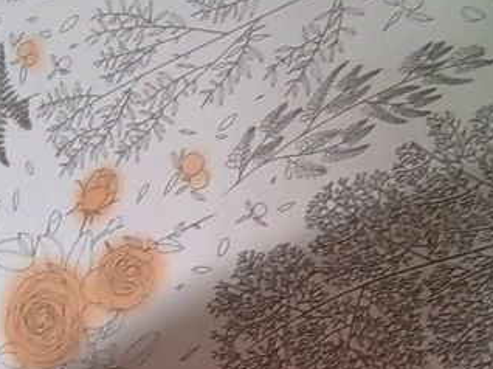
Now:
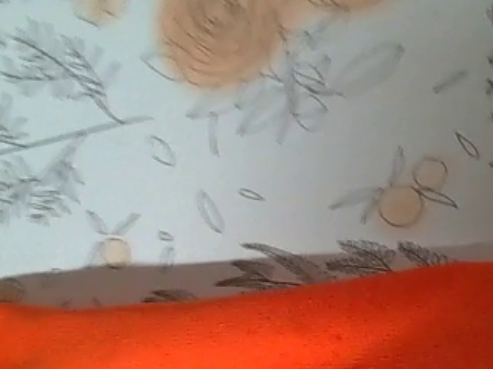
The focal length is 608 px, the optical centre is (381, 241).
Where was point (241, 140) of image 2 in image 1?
out of view
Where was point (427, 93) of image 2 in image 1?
[177, 363]
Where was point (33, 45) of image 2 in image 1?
out of view
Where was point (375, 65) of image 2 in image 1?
[144, 347]
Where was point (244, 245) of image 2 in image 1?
out of view
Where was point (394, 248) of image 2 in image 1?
out of view
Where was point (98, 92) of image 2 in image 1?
out of view
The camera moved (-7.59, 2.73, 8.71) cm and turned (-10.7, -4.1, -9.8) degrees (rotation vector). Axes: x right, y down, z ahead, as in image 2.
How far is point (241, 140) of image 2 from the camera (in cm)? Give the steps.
Same point in image 1: out of view, so can't triangulate
Depth ≈ 16.8 cm
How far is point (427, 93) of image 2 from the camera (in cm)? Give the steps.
Same point in image 1: (177, 363)
Lens distortion: small
Without the rotation = (177, 363) rotated by (10.7, 4.1, 9.8) degrees = (219, 216)
Disparity in x = 219 − 427 = -208 px
Pixels from centre = 219 − 381 = -162 px
Depth = (focal length × move right − pixels from centre × move ahead) / disparity = (608 × (-7.59) − (-162) × 8.71) / (-208) = (-4614.72 − (-1411.02)) / (-208) = -3203.7 / (-208) = 15.4 cm
